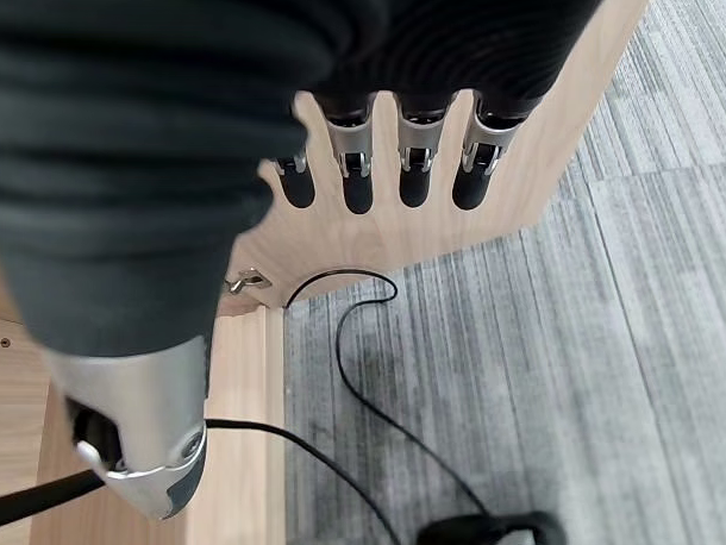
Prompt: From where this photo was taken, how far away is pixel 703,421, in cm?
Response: 51.1

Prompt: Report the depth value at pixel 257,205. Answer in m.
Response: 0.063

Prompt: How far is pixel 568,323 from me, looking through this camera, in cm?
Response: 57.9

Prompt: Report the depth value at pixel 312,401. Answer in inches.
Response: 23.2

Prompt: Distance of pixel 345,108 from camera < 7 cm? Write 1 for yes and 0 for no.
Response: 0

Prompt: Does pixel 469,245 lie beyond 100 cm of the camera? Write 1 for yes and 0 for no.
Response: 0

